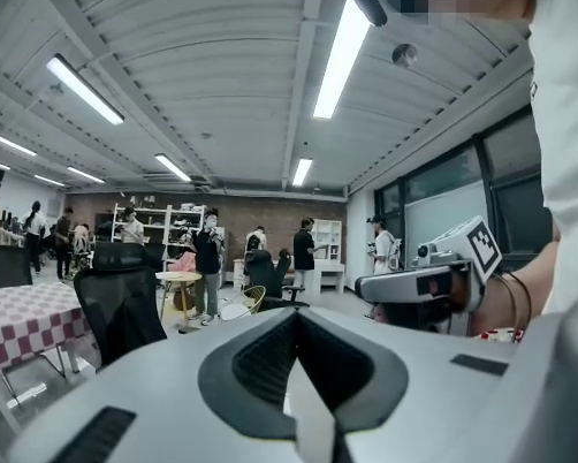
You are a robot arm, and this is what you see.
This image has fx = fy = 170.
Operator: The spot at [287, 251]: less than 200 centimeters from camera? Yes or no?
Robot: no
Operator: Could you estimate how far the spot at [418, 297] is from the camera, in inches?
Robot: 5.9 inches
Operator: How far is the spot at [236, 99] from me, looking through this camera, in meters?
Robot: 1.787 meters
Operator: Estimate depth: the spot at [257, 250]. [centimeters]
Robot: 216.9 centimeters
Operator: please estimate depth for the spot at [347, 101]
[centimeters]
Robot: 175.7 centimeters
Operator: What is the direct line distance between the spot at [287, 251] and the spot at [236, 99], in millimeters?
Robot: 2351 millimeters
